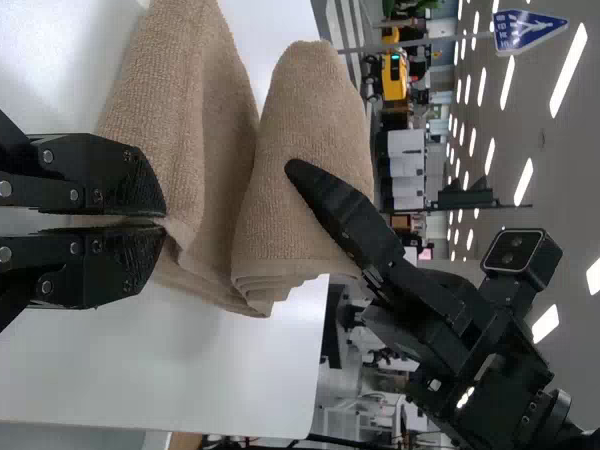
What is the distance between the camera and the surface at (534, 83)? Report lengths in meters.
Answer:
5.761m
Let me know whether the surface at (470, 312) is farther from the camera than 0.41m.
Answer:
no
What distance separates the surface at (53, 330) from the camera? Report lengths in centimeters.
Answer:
18.6cm
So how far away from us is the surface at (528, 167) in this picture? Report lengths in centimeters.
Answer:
589.1cm
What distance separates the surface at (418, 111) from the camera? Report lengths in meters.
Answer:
9.395m
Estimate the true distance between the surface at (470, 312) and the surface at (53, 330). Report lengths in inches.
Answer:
9.8in
